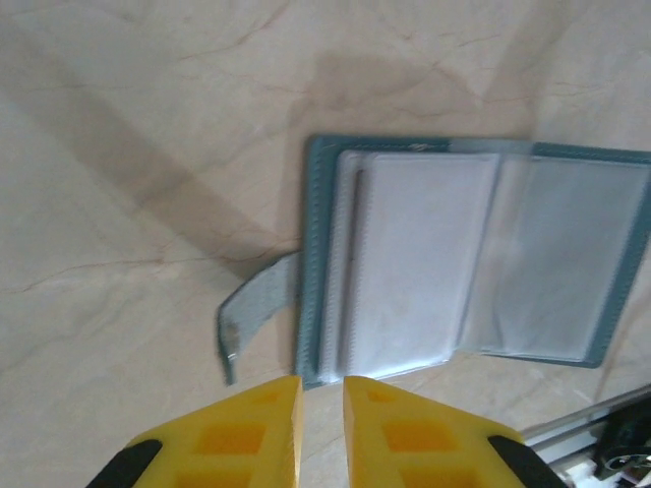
> From the camera's point of view, is the spot at (617, 61) or the spot at (164, 386) farther away?
a. the spot at (617, 61)
b. the spot at (164, 386)
a. the spot at (617, 61)
> Find the real distance, not the image one, between the spot at (164, 386) and the spot at (617, 61).
a. 16.3 cm
b. 11.4 cm
c. 7.9 cm
d. 23.4 cm
d. 23.4 cm
> Report the point-to-point distance between the spot at (102, 275) and the spot at (106, 355).
2.9 cm
> Guess how far the spot at (102, 275) is from the lens.
a. 12.0 cm
b. 6.5 cm
a. 12.0 cm
